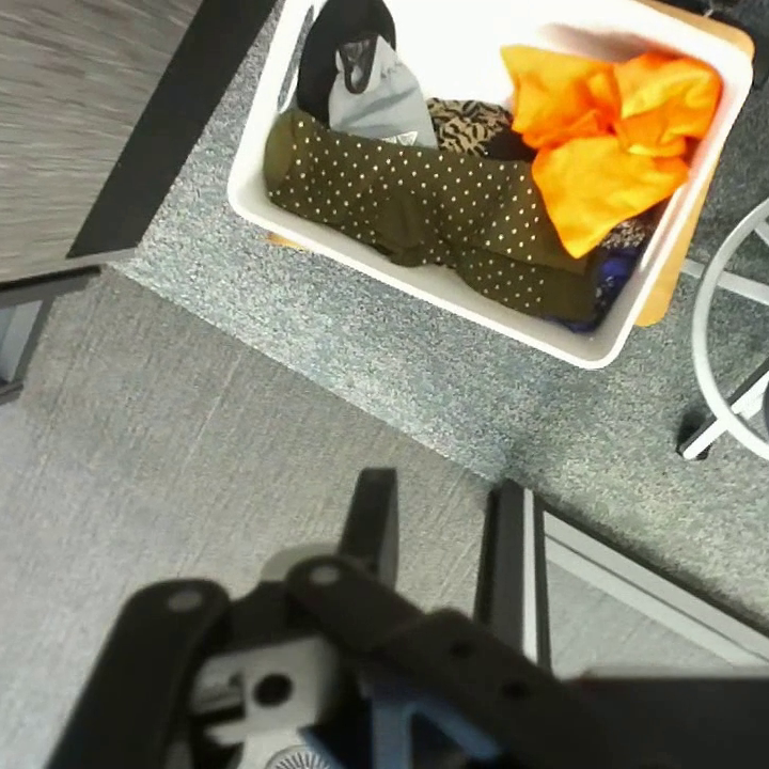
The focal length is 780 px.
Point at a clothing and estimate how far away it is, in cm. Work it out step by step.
Pixel: (438, 206)
Edges: (268, 140), (597, 266)
Span in the image = √((597 − 268)² + (266 − 140)²) = 352 px
Actual span ≈ 34.1 cm
Distance = focal length × actual span / span in the image = 780 × 34.1 / 352 = 75.6 cm
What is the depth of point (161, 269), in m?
1.681
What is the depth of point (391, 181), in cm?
78.4
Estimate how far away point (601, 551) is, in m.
1.662
